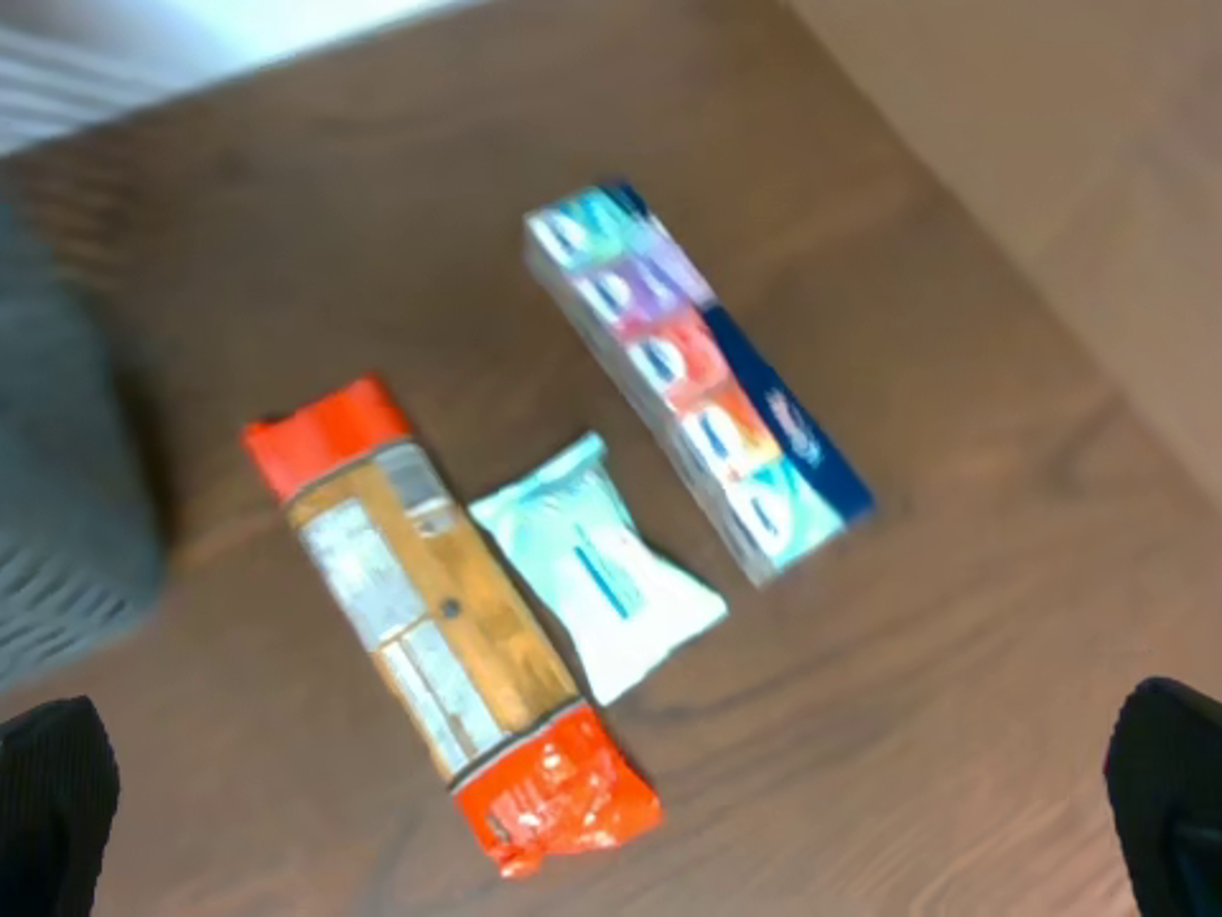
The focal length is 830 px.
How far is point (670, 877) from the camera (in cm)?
43.2
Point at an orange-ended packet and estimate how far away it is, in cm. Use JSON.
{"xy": [551, 793], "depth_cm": 41.2}
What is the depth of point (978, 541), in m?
0.513
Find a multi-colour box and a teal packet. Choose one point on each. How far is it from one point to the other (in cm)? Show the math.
Multi-colour box: at (782, 495), depth ≈ 45.6 cm
Teal packet: at (630, 607), depth ≈ 45.4 cm
Difference in the image plane ≈ 10.4 cm
Depth difference = 45.6 - 45.4 = 0.2 cm
Total distance = √(difference in the image plane² + depth difference²) = √(10.4² + 0.2²) = 10.4 cm
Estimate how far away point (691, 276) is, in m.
0.504
